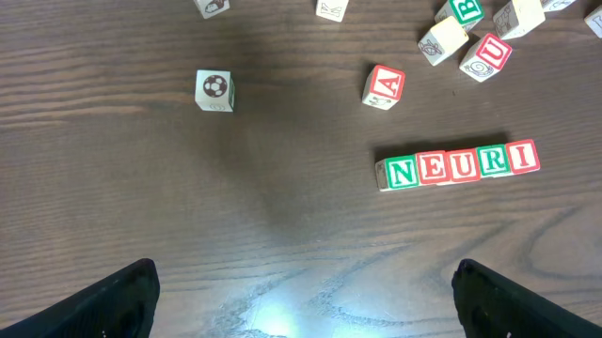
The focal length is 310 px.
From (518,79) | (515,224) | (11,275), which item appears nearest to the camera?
(11,275)

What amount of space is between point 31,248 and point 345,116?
32.3 cm

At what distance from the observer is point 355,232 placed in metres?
0.305

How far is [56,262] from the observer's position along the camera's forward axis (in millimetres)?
279

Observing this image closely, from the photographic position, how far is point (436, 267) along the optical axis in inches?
12.09

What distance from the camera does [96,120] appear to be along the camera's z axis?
296 mm

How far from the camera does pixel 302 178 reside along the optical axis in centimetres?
30.6

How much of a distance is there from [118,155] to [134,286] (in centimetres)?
25.1

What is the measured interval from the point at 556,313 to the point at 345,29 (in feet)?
1.058

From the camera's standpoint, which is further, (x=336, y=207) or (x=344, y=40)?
(x=344, y=40)

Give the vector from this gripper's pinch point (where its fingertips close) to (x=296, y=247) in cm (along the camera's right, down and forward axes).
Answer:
(-0.5, 4.2, 20.3)

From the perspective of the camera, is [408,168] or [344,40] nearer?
[408,168]

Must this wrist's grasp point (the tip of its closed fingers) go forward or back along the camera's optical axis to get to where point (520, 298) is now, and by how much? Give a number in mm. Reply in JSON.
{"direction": "back", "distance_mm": 27}

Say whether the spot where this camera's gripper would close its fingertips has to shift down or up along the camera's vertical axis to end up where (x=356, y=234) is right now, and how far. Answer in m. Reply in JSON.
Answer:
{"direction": "down", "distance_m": 0.031}

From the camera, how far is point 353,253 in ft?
0.991

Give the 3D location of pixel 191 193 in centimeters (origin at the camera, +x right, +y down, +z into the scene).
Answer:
(-10.8, 2.4, 29.6)

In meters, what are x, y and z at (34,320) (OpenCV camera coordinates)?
(-0.055, 0.031, 0.062)

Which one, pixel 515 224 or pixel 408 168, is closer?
pixel 408 168

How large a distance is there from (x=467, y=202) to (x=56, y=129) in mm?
418

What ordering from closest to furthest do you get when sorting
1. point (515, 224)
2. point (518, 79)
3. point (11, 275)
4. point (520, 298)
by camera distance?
point (520, 298)
point (11, 275)
point (515, 224)
point (518, 79)

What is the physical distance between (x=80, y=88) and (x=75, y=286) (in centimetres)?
19.0

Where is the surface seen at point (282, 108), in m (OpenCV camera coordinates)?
(-0.021, -0.063, 0.313)

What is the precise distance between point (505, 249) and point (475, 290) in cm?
29.0

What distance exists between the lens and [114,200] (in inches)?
11.39

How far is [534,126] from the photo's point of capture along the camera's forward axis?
1.098 feet

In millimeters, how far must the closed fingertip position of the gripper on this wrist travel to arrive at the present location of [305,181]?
212

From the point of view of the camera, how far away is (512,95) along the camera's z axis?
337 mm
